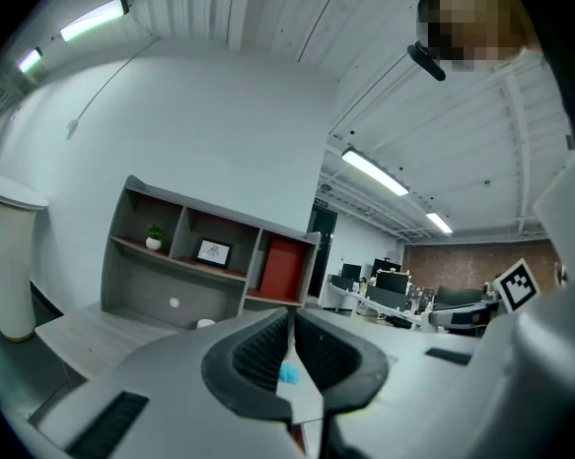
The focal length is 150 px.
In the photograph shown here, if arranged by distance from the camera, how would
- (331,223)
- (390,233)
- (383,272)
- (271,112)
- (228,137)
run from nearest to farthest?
(228,137)
(271,112)
(383,272)
(331,223)
(390,233)

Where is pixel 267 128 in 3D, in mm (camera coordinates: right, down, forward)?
(-118, -600, 785)

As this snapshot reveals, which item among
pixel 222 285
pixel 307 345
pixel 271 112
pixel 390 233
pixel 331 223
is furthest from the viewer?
pixel 390 233

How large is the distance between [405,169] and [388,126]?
0.953m

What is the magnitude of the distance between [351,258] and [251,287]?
3.910 metres

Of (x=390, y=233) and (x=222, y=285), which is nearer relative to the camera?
(x=222, y=285)

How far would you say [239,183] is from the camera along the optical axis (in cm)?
70.8

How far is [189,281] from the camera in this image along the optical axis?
1.956 feet

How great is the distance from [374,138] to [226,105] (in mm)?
1881

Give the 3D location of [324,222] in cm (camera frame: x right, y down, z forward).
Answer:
(108.7, -21.8, 422.8)

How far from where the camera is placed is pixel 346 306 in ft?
12.412

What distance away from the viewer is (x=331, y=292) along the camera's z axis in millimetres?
3695

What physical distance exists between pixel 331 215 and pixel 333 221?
20.0 centimetres

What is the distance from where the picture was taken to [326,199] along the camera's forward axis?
3.617 meters

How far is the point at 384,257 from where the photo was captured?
4.315 meters

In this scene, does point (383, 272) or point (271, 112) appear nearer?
point (271, 112)

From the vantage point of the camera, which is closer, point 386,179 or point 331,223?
point 386,179

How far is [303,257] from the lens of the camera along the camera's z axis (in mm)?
730

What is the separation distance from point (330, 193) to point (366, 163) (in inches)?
78.39

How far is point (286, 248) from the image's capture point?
2.329 ft

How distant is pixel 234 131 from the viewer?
722 mm

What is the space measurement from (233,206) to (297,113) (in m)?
0.770

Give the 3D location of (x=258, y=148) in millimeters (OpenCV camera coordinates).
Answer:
(-158, -448, 756)
